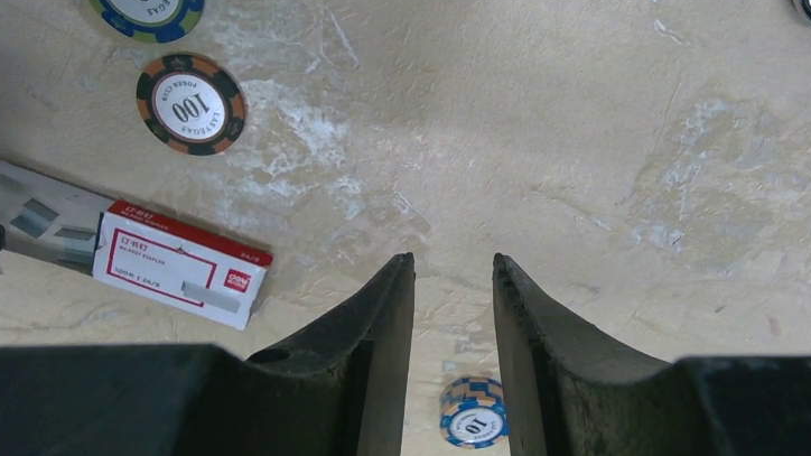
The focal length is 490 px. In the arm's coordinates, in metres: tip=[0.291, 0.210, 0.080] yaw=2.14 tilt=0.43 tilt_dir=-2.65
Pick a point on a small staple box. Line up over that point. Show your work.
Small staple box: at (166, 260)
Going straight down, the gripper lands at: (446, 204)
Gap right in the picture ≈ -0.121 m
Gap up in the picture ≈ -0.021 m
Picture right, in the arm's axes = (cos(yaw), sin(yaw)) = (cos(2.14), sin(2.14)) = (-0.539, 0.842)
Picture up, in the arm's axes = (-sin(yaw), cos(yaw)) = (-0.842, -0.539)
Move = gap right × picture right + gap up × picture up = -0.121 × (-0.539, 0.842) + (-0.021) × (-0.842, -0.539) = (0.083, -0.091) m
Goal = tip + move = (0.291, 0.210) + (0.083, -0.091) = (0.374, 0.119) m
Distance to move = √(0.083² + (-0.091)²) = 0.123 m
Lined up before moving (within 0.02 m)? 0.123 ≥ 0.02, so no
